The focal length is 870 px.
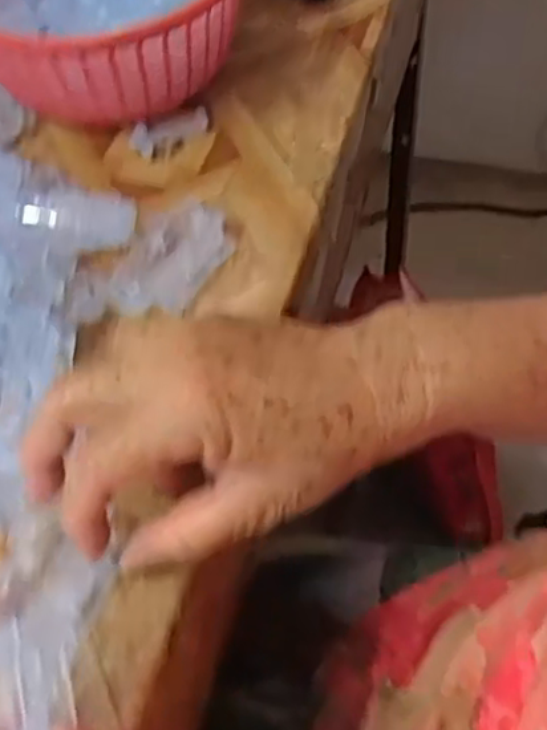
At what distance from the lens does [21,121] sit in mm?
517

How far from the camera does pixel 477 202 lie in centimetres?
158.1

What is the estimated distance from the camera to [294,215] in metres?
0.451

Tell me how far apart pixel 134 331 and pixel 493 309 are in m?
0.167

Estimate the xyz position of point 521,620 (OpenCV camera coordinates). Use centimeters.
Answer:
(9.2, 9.4, 33.0)

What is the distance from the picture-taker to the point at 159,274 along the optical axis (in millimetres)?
426

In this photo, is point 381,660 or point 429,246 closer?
point 381,660

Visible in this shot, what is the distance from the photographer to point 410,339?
327 millimetres

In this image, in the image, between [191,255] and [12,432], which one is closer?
[12,432]

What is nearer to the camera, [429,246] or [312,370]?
[312,370]

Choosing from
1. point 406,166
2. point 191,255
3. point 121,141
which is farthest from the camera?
point 406,166

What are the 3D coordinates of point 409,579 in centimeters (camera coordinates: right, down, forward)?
(7.4, 11.5, 48.3)

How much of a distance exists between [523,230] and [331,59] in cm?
108.1

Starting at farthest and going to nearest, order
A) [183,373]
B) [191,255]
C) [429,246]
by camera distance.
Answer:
1. [429,246]
2. [191,255]
3. [183,373]

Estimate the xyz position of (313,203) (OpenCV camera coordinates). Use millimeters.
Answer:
(22, -86, 456)

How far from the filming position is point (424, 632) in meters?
0.444

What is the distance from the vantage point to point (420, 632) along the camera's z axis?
44.5 cm

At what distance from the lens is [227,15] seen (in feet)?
1.558

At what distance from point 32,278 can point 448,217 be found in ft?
4.109

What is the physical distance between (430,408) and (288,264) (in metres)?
0.139

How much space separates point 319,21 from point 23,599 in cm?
41.2

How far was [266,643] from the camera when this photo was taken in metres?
0.473

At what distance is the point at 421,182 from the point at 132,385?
54.23 inches
